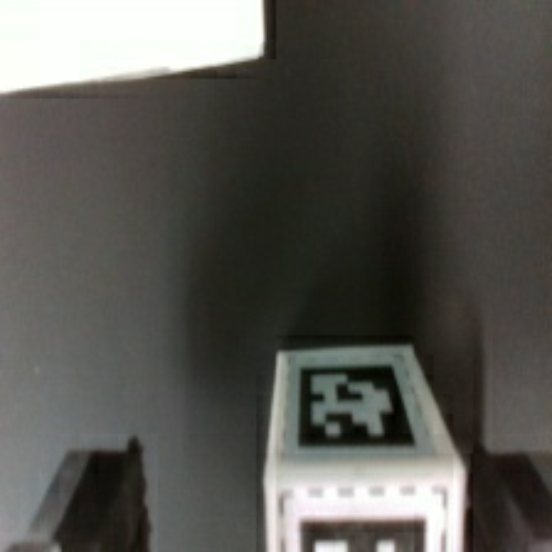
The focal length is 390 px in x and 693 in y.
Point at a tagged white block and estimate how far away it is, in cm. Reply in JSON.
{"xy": [361, 454], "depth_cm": 6.3}
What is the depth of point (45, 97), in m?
0.086
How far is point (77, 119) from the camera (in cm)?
8.6
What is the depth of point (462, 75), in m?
0.081
